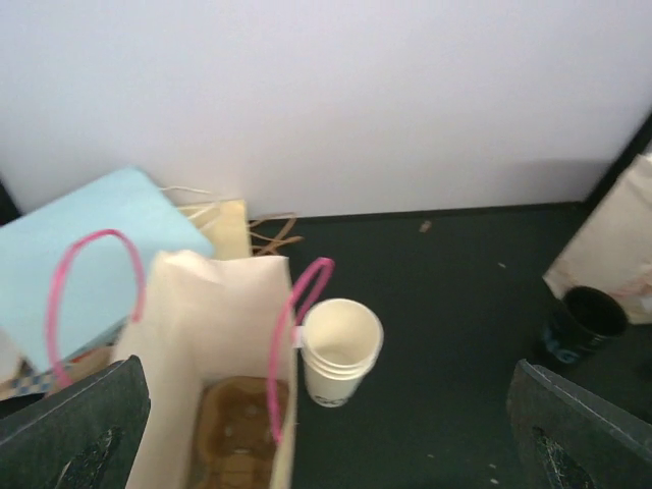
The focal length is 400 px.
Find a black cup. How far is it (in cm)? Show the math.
Pixel: (594, 316)
Edges: (539, 350), (614, 300)
Size in the image = sqrt((614 - 539)^2 + (350 - 300)^2) = 90 px
Actual size: about 12.5 cm
Depth = focal length * actual size / size in the image = 400 * 12.5 / 90 = 55.6 cm
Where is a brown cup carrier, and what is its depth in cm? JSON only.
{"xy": [236, 447], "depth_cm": 47.8}
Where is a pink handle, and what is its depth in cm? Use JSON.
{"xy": [57, 284], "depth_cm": 20.3}
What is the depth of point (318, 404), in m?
0.530
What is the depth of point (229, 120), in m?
0.625
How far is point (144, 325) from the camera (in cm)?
30.9
